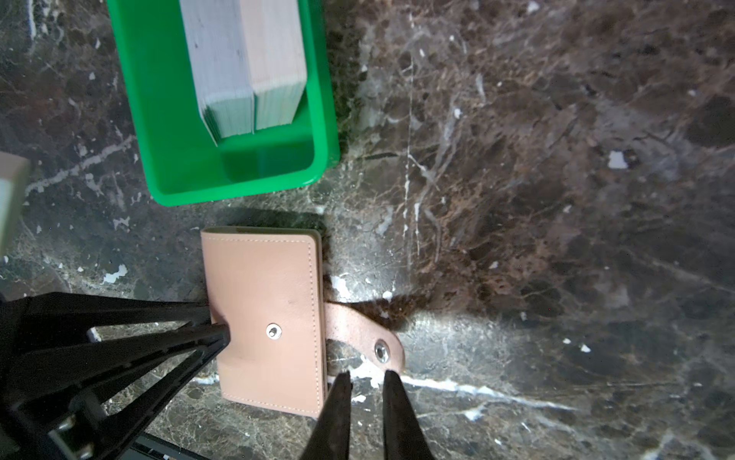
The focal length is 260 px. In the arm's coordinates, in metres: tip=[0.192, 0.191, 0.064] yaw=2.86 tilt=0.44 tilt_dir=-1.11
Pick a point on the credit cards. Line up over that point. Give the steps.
Credit cards: pixel (246, 72)
Where the gripper would land: (391, 320)
Gap right in the image ≈ -0.047 m
Gap up in the image ≈ 0.108 m
Image right, in the arm's axes = (cos(yaw), sin(yaw)) = (cos(2.86), sin(2.86)) = (-0.961, 0.278)
Image up, in the arm's axes = (-sin(yaw), cos(yaw)) = (-0.278, -0.961)
Move = gap right × image right + gap up × image up = -0.047 × (-0.961, 0.278) + 0.108 × (-0.278, -0.961) = (0.015, -0.117) m
New position = tip + move = (0.192, 0.191) + (0.015, -0.117) = (0.207, 0.074) m
Distance to move = √(0.015² + (-0.117)²) = 0.118 m
Lined up before the move (within 0.02 m)? 0.118 ≥ 0.02, so no
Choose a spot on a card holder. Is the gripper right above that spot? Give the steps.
Card holder: pixel (262, 311)
Where the gripper would land: (391, 320)
Gap right in the image ≈ -0.071 m
Gap up in the image ≈ 0.004 m
Image right, in the arm's axes = (cos(yaw), sin(yaw)) = (cos(2.86), sin(2.86)) = (-0.961, 0.278)
Image up, in the arm's axes = (-sin(yaw), cos(yaw)) = (-0.278, -0.961)
Move = gap right × image right + gap up × image up = -0.071 × (-0.961, 0.278) + 0.004 × (-0.278, -0.961) = (0.067, -0.024) m
New position = tip + move = (0.192, 0.191) + (0.067, -0.024) = (0.259, 0.167) m
Distance to move = √(0.067² + (-0.024)²) = 0.071 m
Lined up (within 0.02 m)? 0.071 ≥ 0.02, so no
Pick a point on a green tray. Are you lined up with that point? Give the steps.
Green tray: pixel (131, 100)
Where the gripper would land: (391, 320)
Gap right in the image ≈ -0.114 m
Gap up in the image ≈ 0.107 m
Image right, in the arm's axes = (cos(yaw), sin(yaw)) = (cos(2.86), sin(2.86)) = (-0.961, 0.278)
Image up, in the arm's axes = (-sin(yaw), cos(yaw)) = (-0.278, -0.961)
Move = gap right × image right + gap up × image up = -0.114 × (-0.961, 0.278) + 0.107 × (-0.278, -0.961) = (0.080, -0.135) m
New position = tip + move = (0.192, 0.191) + (0.080, -0.135) = (0.272, 0.056) m
Distance to move = √(0.080² + (-0.135)²) = 0.157 m
Lined up (within 0.02 m)? 0.157 ≥ 0.02, so no
